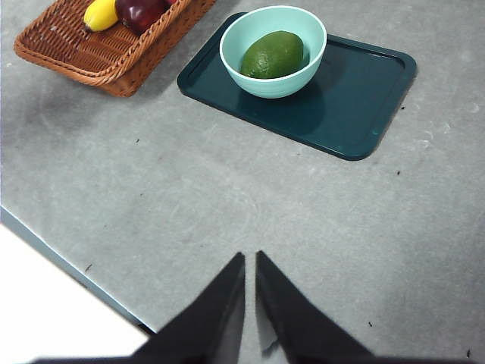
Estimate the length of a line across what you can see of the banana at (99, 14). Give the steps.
Physical size ≈ 4.4 cm
Edges: (83, 17), (115, 12)
Size in the image = sqrt((115 - 83)^2 + (17 - 12)^2) = 32 px
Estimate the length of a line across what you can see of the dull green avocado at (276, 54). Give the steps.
Physical size ≈ 6.7 cm
Edges: (244, 54), (302, 54)
Size in the image = 302 - 244 = 58 px
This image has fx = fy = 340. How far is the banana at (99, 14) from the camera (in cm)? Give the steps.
Depth = focal length * physical size / size in the image = 340 * 4.4 / 32 = 46.8 cm
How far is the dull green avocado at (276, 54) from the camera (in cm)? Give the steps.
Depth = focal length * physical size / size in the image = 340 * 6.7 / 58 = 39.3 cm
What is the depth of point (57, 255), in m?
0.36
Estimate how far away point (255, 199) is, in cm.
36.0
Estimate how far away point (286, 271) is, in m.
0.32
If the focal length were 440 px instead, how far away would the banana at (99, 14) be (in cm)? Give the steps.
Depth = focal length * physical size / size in the image = 440 * 4.4 / 32 = 60.5 cm
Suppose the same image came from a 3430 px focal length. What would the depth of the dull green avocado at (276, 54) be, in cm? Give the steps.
Depth = focal length * physical size / size in the image = 3430 * 6.7 / 58 = 396.2 cm
